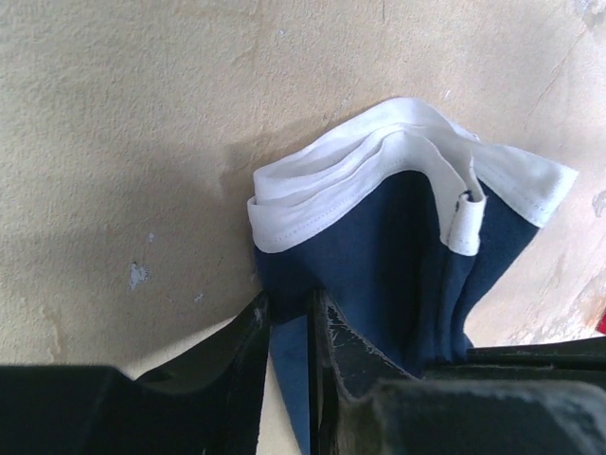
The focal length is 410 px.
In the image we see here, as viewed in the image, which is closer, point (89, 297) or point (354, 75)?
point (89, 297)

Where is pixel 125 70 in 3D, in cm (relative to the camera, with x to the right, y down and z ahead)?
(-4.4, -3.9, 10.3)

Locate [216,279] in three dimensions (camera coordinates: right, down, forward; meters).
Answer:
(-0.029, 0.018, 0.139)

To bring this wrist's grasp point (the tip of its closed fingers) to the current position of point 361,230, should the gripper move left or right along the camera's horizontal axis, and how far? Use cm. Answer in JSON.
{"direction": "right", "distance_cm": 2.5}

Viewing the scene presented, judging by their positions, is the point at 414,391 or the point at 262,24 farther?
the point at 262,24

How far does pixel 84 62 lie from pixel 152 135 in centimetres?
2.3

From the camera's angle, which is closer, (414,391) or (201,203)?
(414,391)

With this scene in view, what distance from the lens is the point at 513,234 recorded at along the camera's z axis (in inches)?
4.55

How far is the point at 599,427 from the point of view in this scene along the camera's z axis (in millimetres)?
31

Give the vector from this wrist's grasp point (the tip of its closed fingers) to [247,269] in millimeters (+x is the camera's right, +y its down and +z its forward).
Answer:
(-17, -11, -3)

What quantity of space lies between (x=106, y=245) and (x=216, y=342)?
0.046 m

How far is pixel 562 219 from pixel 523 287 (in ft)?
0.183

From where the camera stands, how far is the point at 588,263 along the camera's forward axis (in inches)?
13.53

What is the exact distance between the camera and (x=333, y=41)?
0.131m

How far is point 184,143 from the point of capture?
117 mm

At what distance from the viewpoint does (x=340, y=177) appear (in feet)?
0.475

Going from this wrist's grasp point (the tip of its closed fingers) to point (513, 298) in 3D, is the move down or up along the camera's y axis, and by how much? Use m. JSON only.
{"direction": "down", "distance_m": 0.024}

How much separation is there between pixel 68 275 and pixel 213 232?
0.042m

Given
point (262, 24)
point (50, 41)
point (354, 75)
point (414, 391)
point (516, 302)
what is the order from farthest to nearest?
point (516, 302)
point (354, 75)
point (262, 24)
point (50, 41)
point (414, 391)

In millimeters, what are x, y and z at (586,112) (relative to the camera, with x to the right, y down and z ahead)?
(176, -71, 244)

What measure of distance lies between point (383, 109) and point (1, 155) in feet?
0.379

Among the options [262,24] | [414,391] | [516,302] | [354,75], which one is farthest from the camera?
[516,302]

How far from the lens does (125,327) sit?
0.417 feet

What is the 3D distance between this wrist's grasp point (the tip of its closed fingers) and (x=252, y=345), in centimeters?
5.5

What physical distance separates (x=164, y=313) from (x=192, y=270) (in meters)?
0.017

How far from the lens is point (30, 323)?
112mm

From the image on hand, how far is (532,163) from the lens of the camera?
0.360ft
